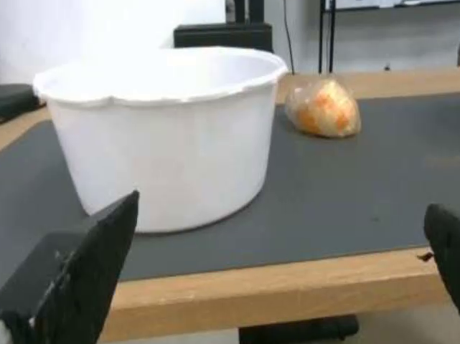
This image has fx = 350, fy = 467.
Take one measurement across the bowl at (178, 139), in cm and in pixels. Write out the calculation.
Real size ~ 18.7 cm
Edge pixels: (59, 145), (271, 135)
Size in the image = sqrt((271 - 59)**2 + (145 - 135)**2) = 212 px
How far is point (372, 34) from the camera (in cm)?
302.2
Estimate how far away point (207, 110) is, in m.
0.272
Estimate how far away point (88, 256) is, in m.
0.098
